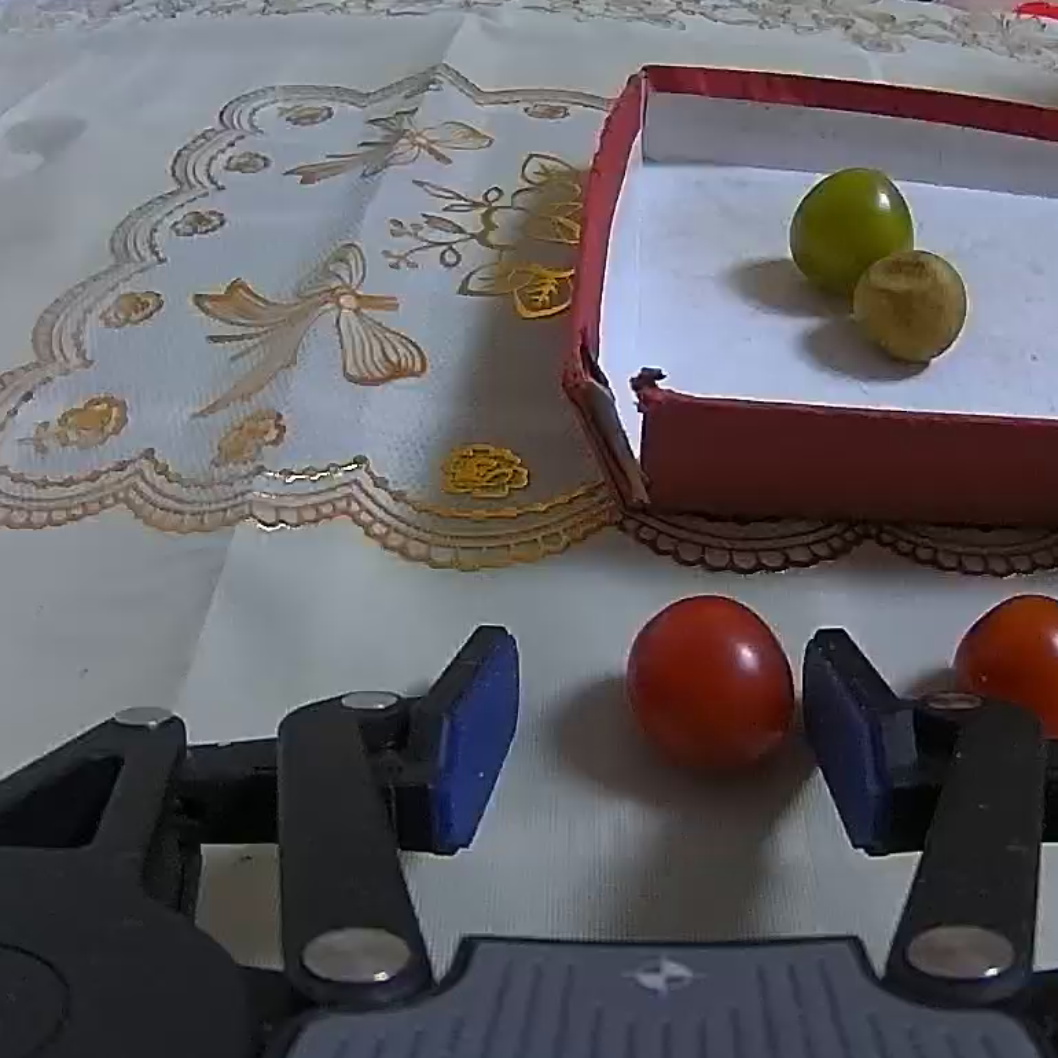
Relative to the red tomato located at (705, 672), does the green tomato located at (849, 220) belong to the background or the foreground of the shot?
the background
In a depth visualization where nearer surfaces are drawn brighter, which would appear brighter, the red tomato located at (705, 672) or the green tomato located at (849, 220)?
the red tomato
